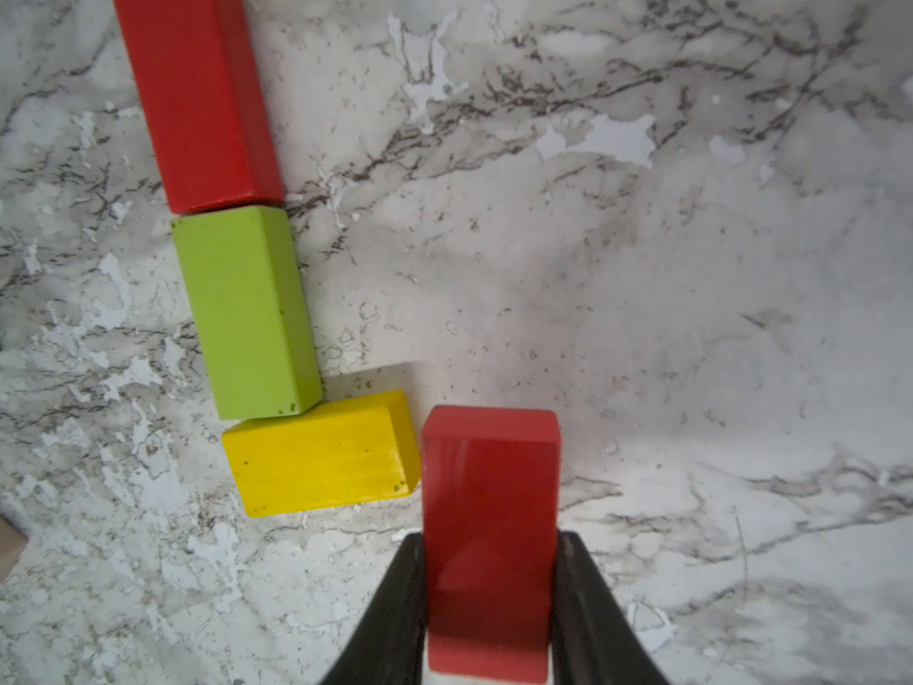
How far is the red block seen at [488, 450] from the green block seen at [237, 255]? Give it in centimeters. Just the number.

9.4

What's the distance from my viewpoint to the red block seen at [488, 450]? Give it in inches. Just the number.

3.0

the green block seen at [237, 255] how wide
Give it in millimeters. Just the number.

33

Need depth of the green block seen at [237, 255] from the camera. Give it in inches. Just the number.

4.5

